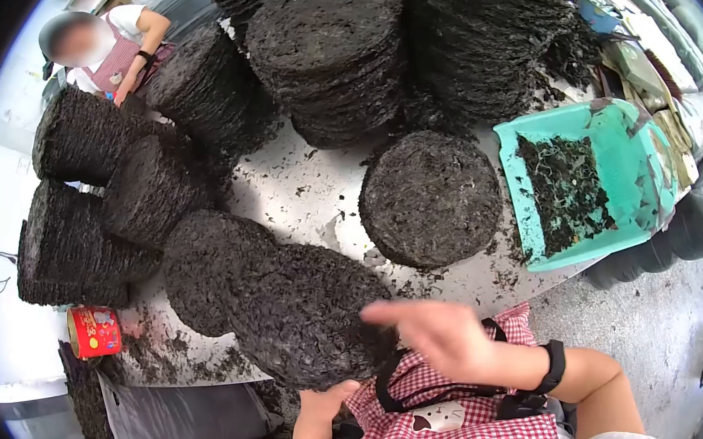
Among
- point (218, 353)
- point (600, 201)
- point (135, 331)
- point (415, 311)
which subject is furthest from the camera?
point (135, 331)

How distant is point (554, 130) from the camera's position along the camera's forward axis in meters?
0.356

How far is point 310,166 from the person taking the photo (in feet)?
1.542

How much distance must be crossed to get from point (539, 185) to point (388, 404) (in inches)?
16.94

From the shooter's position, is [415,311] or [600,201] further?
[600,201]

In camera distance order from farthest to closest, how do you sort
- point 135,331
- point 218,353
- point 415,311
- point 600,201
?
point 135,331
point 218,353
point 600,201
point 415,311

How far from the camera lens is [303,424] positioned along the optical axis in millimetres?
249

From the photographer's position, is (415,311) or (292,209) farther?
(292,209)

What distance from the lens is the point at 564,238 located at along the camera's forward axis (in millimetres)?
337

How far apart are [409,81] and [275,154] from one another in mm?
281

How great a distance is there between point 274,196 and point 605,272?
3.721 ft

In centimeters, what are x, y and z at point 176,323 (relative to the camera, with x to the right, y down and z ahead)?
(-41.6, 23.0, 48.7)

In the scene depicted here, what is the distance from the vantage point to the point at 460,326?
20.6cm

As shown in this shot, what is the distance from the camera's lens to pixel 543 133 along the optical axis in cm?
36.9

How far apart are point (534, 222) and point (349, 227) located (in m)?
0.306

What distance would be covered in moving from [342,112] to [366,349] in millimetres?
325

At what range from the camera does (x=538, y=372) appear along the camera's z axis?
19.9cm

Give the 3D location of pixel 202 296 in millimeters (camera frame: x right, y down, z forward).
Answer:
(-235, 114, 354)

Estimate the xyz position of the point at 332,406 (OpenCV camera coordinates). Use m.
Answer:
(-0.023, 0.195, 0.229)

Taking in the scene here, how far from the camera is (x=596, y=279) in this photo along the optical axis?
0.744 meters

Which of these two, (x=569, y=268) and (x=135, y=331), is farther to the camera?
(x=135, y=331)

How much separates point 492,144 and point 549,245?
196 millimetres

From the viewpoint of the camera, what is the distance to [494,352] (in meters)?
0.209
